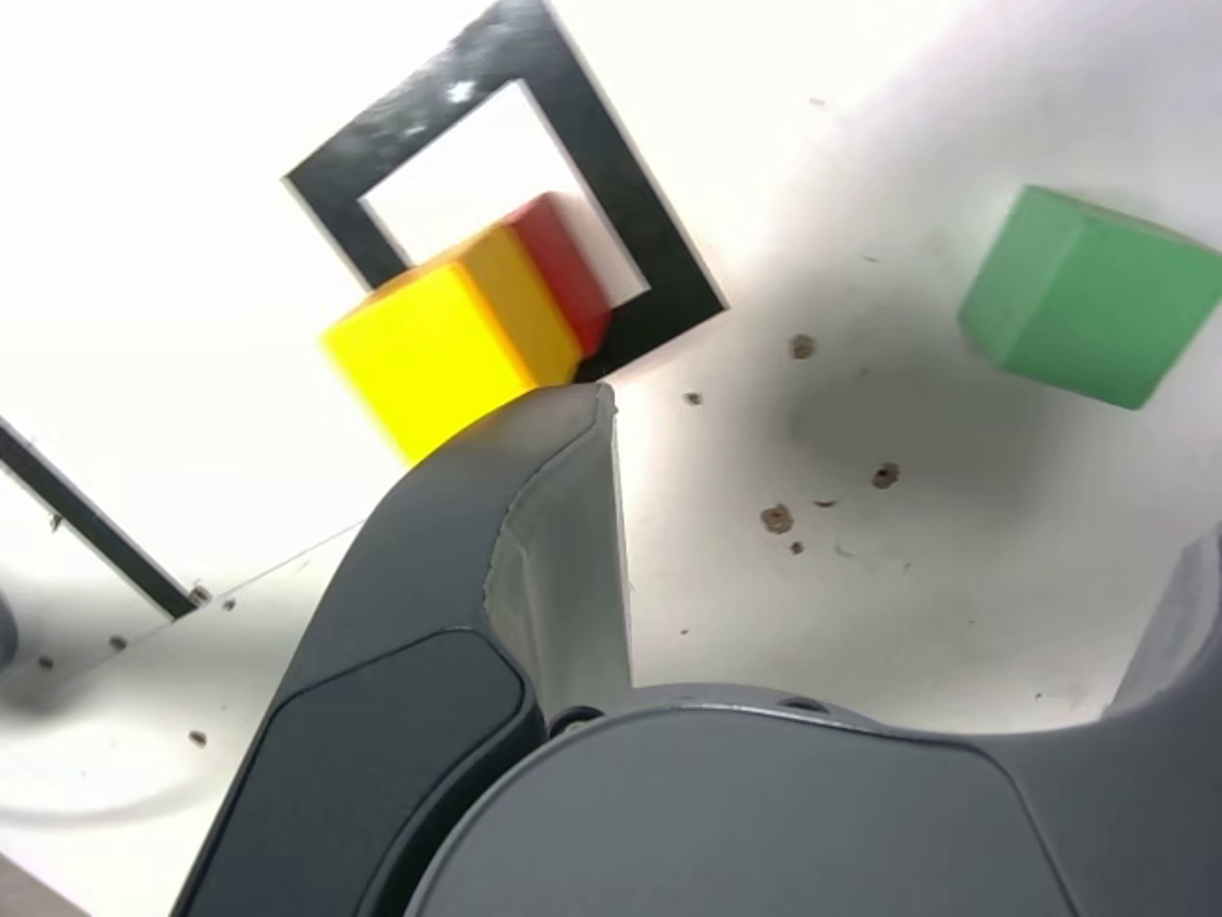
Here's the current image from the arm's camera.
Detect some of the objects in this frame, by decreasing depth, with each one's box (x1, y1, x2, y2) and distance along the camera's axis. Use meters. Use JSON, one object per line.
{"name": "red cube", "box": [504, 193, 611, 357], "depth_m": 0.204}
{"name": "green cube", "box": [960, 187, 1222, 409], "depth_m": 0.175}
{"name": "yellow cube", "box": [323, 225, 580, 462], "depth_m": 0.162}

